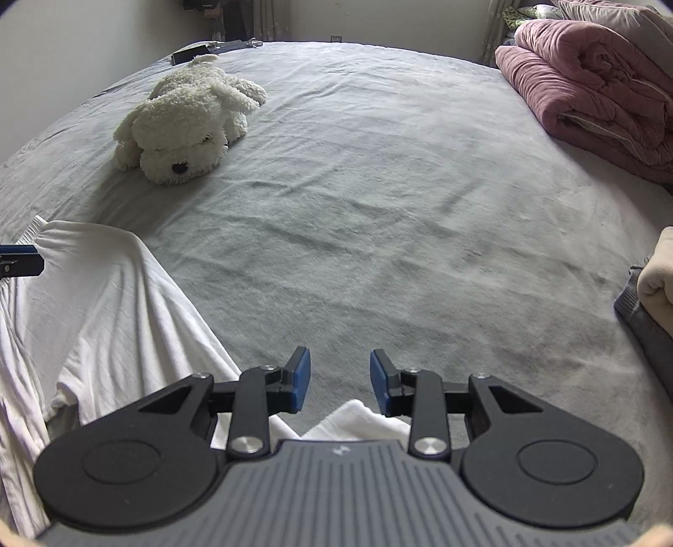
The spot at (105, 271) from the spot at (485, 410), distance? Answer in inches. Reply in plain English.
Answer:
roughly 12.9 inches
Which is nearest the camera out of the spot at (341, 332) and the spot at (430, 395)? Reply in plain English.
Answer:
The spot at (430, 395), it seems.
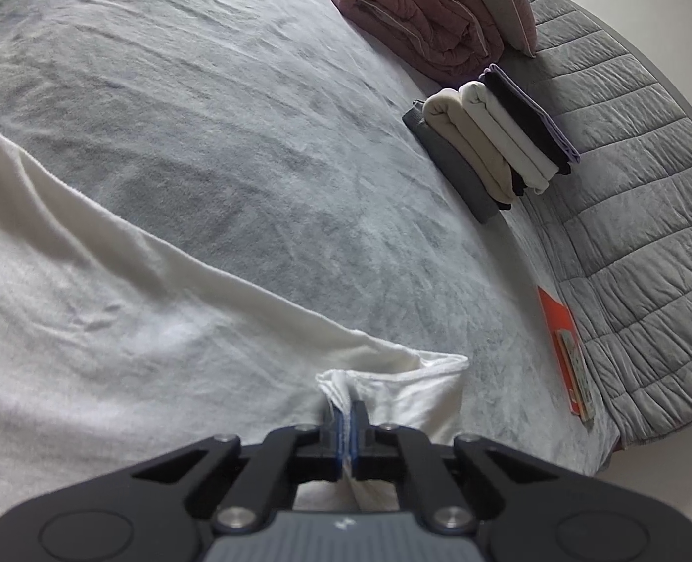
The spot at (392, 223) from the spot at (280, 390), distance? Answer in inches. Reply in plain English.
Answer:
roughly 7.4 inches
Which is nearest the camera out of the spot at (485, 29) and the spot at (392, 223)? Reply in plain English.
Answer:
The spot at (392, 223), it seems.
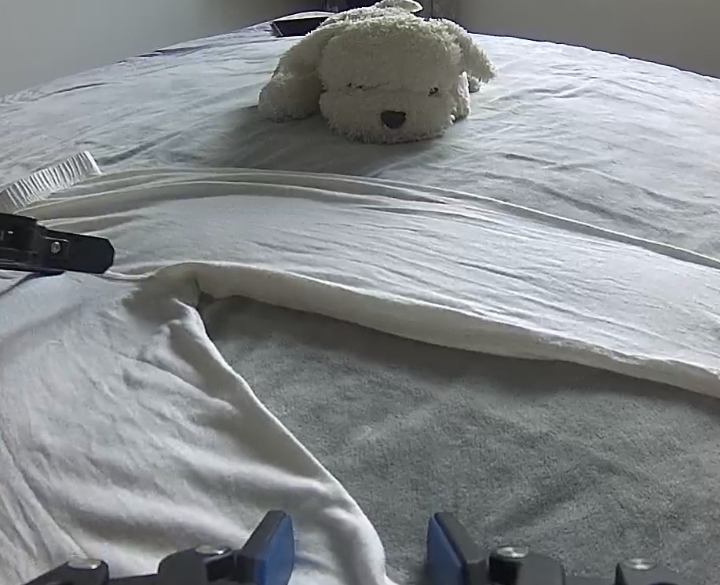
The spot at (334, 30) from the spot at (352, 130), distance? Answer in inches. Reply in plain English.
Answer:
roughly 3.8 inches
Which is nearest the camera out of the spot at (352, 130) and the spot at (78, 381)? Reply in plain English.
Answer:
The spot at (78, 381), it seems.
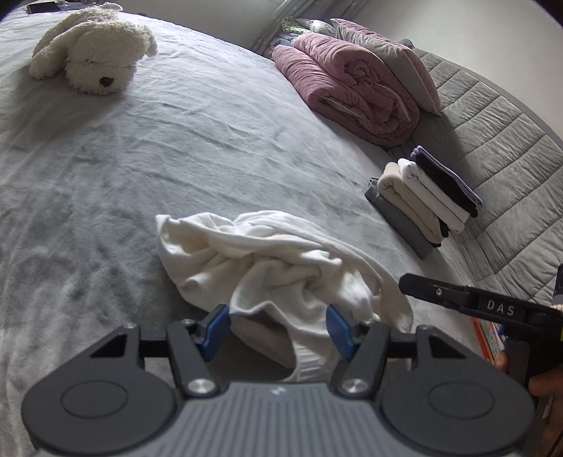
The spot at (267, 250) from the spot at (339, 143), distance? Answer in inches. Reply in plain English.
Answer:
roughly 23.7 inches
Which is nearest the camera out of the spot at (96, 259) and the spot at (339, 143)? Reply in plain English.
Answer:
The spot at (96, 259), it seems.
